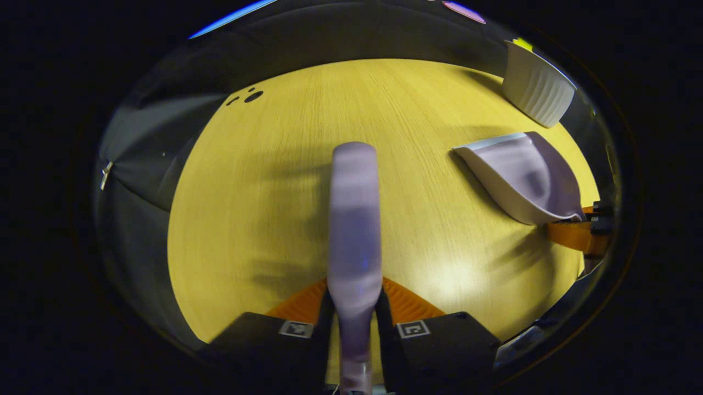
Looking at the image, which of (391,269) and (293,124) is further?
(293,124)

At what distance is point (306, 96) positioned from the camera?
282mm

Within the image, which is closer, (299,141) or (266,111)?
(299,141)

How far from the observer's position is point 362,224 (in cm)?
11.5

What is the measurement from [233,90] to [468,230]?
0.75 meters

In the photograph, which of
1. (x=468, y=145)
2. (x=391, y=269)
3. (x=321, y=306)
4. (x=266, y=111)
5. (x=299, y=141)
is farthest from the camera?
(x=266, y=111)

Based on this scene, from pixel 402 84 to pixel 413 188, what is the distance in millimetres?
263

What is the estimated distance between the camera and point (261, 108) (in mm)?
294

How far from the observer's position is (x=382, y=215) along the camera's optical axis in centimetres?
17.6

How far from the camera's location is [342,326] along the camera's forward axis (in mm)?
92

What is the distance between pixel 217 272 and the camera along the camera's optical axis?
17.0 cm

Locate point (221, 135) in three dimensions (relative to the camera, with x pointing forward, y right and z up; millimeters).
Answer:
(282, -284, 165)

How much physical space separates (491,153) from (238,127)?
455mm

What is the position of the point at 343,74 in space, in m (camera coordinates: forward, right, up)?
(0.309, -0.017, 0.337)

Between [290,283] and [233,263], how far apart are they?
0.09 metres

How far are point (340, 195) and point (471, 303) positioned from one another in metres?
0.19

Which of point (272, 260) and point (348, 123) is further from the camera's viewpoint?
point (348, 123)

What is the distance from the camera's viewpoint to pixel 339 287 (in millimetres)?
99

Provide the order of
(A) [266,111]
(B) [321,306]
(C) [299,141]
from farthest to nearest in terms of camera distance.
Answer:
1. (A) [266,111]
2. (C) [299,141]
3. (B) [321,306]

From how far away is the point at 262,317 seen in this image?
0.06m

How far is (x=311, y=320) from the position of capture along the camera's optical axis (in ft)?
0.24

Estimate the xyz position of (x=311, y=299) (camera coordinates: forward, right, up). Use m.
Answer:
(0.098, -0.026, -0.074)

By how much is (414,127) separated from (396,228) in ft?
0.54
